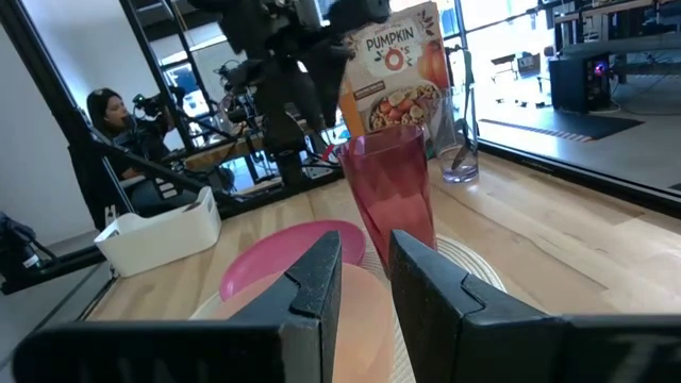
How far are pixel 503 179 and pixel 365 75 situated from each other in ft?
0.985

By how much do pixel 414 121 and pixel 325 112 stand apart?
1.191 feet

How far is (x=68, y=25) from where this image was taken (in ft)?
10.255

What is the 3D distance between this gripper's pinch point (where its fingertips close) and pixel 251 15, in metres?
0.261

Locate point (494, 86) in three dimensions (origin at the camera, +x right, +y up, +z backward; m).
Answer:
(2.076, 1.400, -4.562)

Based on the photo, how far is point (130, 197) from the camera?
0.729 m

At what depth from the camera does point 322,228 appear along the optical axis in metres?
0.520

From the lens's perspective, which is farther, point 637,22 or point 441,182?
point 637,22

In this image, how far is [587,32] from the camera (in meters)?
3.218

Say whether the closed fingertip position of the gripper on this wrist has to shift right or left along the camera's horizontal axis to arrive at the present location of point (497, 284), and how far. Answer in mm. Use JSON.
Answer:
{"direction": "right", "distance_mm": 144}

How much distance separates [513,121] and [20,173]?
4.658 metres

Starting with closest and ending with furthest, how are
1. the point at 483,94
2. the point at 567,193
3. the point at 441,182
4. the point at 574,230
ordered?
the point at 574,230, the point at 567,193, the point at 441,182, the point at 483,94

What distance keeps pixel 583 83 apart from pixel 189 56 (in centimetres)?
333.4

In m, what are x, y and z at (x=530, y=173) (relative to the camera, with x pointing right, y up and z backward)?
(0.297, 0.028, -0.530)

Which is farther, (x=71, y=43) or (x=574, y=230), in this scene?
(x=71, y=43)

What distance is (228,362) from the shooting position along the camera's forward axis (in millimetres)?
35

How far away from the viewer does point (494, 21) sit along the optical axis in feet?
14.134

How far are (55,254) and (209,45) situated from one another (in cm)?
239.6

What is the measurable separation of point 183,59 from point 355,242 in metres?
2.979

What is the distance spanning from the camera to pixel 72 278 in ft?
2.327

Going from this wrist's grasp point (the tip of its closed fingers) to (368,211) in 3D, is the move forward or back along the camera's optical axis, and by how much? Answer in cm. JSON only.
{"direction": "forward", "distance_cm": 23.9}

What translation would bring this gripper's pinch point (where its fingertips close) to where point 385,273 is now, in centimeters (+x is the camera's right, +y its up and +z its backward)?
(4.4, -7.6, -29.0)

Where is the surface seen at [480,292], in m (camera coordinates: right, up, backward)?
(0.027, -0.019, -0.065)

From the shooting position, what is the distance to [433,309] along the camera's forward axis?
0.070 meters

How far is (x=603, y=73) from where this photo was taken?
9.642ft

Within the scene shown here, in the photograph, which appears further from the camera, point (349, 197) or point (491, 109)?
point (491, 109)

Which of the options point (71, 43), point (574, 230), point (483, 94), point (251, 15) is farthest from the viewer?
point (483, 94)
